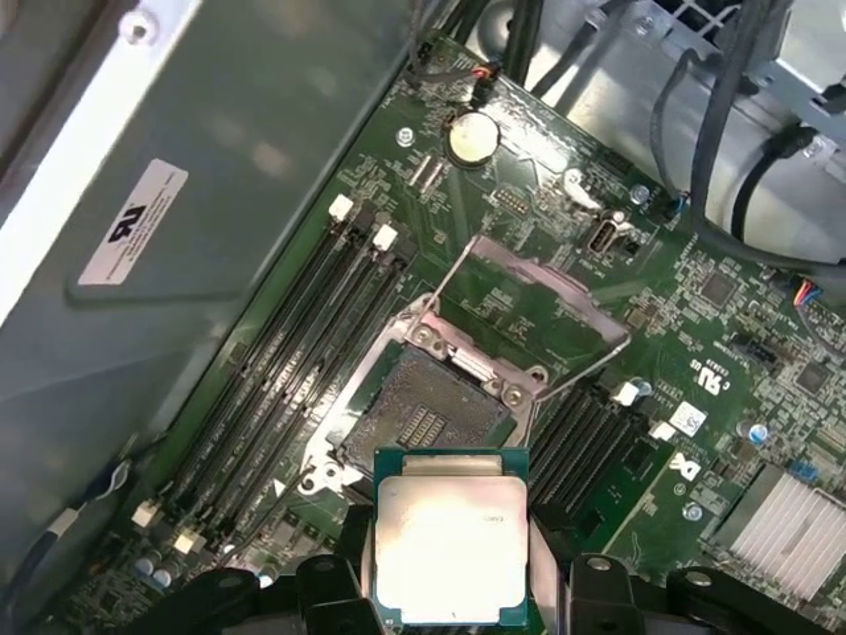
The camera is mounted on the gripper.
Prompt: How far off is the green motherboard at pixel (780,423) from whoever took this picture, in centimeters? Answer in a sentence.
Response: In this image, the depth of the green motherboard at pixel (780,423) is roughly 23.0 cm.

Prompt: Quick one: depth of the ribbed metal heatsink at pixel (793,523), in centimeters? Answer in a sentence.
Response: The ribbed metal heatsink at pixel (793,523) has a depth from the camera of 22.3 cm.

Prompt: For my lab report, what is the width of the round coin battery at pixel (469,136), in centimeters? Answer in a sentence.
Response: The breadth of the round coin battery at pixel (469,136) is about 2.0 cm.

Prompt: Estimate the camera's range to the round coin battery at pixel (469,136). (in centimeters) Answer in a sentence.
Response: The estimated depth of the round coin battery at pixel (469,136) from the camera is 21.3 cm.

